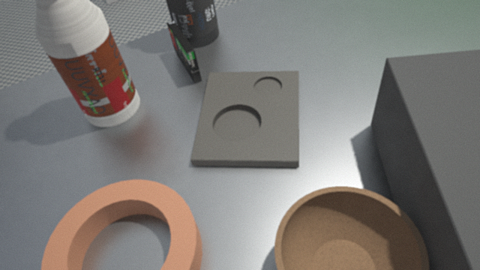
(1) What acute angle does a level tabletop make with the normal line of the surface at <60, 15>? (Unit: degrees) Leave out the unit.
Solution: 29
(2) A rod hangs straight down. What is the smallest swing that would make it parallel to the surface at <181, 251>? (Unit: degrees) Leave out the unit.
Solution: 90
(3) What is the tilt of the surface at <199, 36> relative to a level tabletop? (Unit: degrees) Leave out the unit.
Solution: 89
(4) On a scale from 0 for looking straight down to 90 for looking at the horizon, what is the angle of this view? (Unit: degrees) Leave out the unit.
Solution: 40
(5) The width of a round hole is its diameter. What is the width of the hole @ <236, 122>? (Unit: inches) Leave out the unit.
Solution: 2
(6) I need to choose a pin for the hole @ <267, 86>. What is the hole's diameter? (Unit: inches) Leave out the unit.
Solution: 1
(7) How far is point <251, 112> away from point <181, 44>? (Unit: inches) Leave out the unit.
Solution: 4
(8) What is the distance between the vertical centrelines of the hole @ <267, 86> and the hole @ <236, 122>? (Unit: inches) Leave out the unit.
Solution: 2
